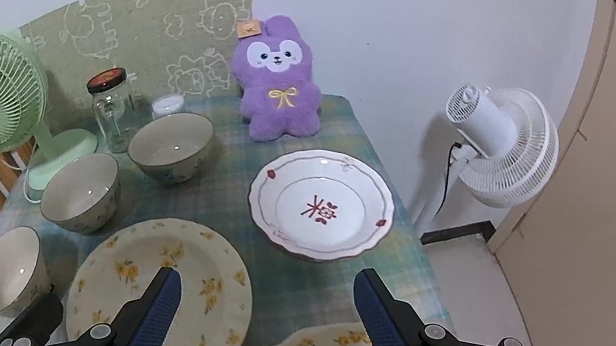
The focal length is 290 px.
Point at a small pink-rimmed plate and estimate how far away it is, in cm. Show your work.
Pixel: (320, 204)
Opposite edges: (252, 183), (390, 225)
Size in pixels = sqrt((390 - 252)**2 + (225 - 183)**2) = 144 px
Real size ~ 17.6 cm
Distance from the camera = focal length * real size / size in pixels = 290 * 17.6 / 144 = 35.4 cm
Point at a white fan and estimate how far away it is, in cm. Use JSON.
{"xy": [507, 161], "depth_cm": 45.5}
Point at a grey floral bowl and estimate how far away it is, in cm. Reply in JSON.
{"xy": [172, 146], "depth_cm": 42.7}
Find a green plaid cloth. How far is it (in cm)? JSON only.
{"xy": [296, 294], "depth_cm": 29.8}
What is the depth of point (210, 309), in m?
0.28
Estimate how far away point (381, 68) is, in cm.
55.3
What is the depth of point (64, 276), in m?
0.32
